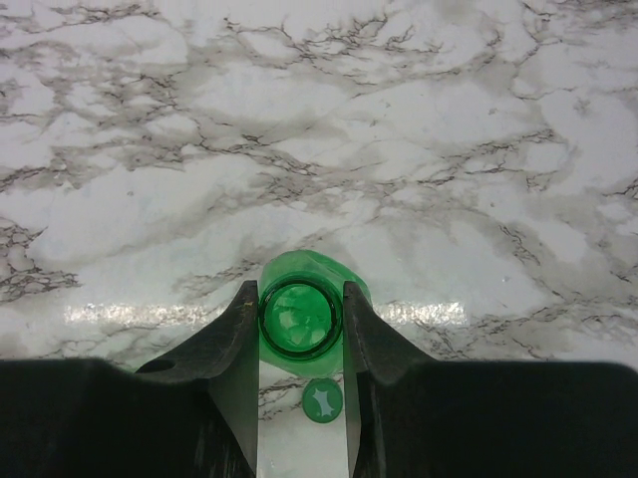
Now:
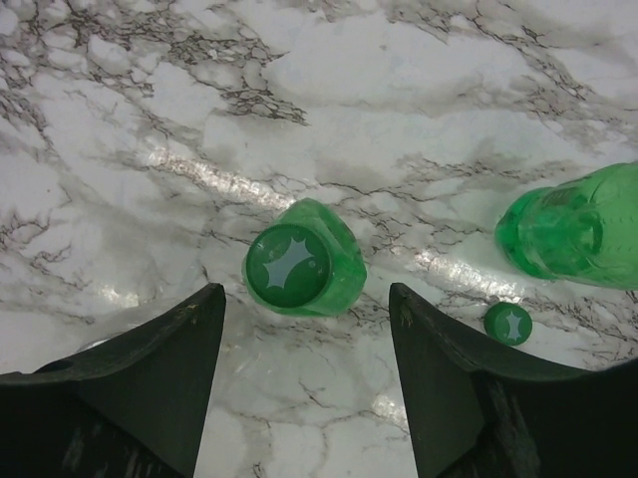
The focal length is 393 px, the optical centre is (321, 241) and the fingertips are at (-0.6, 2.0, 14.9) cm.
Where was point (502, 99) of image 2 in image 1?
[247, 199]
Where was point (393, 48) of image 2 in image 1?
[139, 191]
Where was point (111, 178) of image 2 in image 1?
out of view
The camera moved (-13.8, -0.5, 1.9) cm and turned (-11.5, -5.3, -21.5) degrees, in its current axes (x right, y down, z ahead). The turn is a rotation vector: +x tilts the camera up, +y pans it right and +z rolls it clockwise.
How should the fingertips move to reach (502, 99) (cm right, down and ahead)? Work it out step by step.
Same point in image 1: (247, 199)
Lens distortion: small
Without the rotation = (247, 199) rotated by (11.5, 5.3, 21.5) degrees = (317, 100)
Parallax in x = 317 − 502 = -185 px
Pixels from centre = 317 − 321 = -4 px
Depth = (focal length × move right − pixels from centre × move ahead) / parallax = (393 × (-13.8) − (-4) × 1.9) / (-185) = (-5423.4 − (-7.6)) / (-185) = -5415.8 / (-185) = 29.3 cm
Right of the camera ≈ 13.6 cm
Down from the camera ≈ -10.7 cm
From the fingertips = (right, down, depth) − fingertips = (13.6, -10.7, 29.3) − (-0.6, 2.0, 14.9) = (14.2, -12.7, 14.4) cm
Is that point where the fingertips would close? no
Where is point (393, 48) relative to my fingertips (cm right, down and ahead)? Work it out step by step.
Same point in image 1: (139, 191)
Lens distortion: small
Without the rotation = (139, 191) rotated by (11.5, 5.3, 21.5) degrees = (217, 53)
Parallax in x = 217 − 393 = -176 px
Pixels from centre = 217 − 321 = -104 px
Depth = (focal length × move right − pixels from centre × move ahead) / parallax = (393 × (-13.8) − (-104) × 1.9) / (-176) = (-5423.4 − (-197.6)) / (-176) = -5225.8 / (-176) = 29.7 cm
Right of the camera = (x − centre x) × depth / focal length = (393 − 321) × 29.7 / 393 = 5.4 cm
Down from the camera = (y − centre y) × depth / focal length = (48 − 241) × 29.7 / 393 = -14.6 cm
From the fingertips = (right, down, depth) − fingertips = (5.4, -14.6, 29.7) − (-0.6, 2.0, 14.9) = (6.0, -16.6, 14.8) cm
Is that point where the fingertips would close? no
